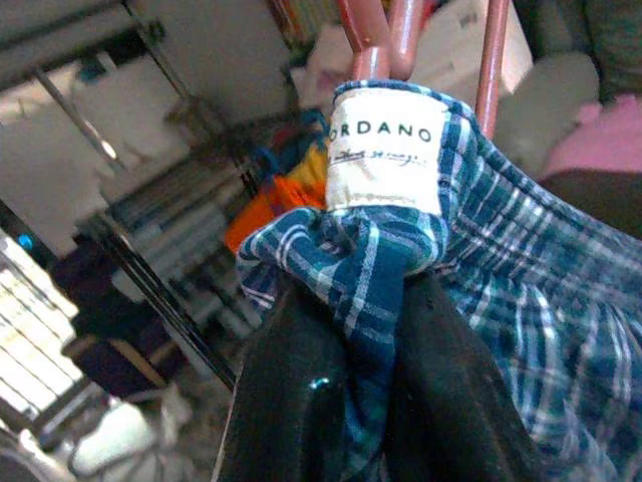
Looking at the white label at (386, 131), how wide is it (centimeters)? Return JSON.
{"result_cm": 2.1}
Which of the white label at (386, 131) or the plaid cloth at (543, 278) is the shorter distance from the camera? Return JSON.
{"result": "white label"}
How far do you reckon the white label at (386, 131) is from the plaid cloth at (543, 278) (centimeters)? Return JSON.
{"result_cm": 8.8}
